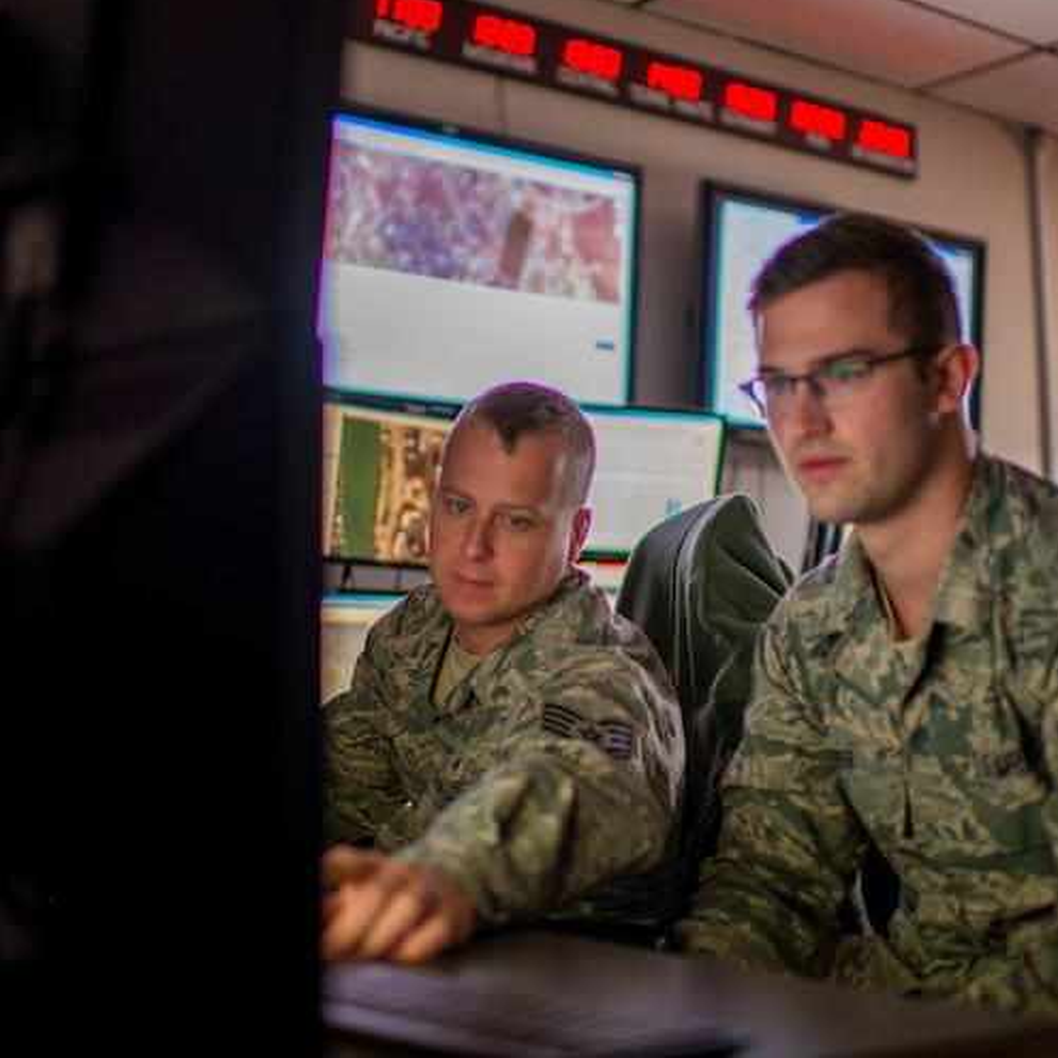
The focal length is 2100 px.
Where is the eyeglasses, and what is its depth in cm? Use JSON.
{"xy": [821, 381], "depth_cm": 182.7}
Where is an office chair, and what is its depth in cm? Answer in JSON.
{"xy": [704, 638], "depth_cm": 212.4}
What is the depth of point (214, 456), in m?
1.22
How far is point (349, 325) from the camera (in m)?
3.17
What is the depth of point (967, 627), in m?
1.76
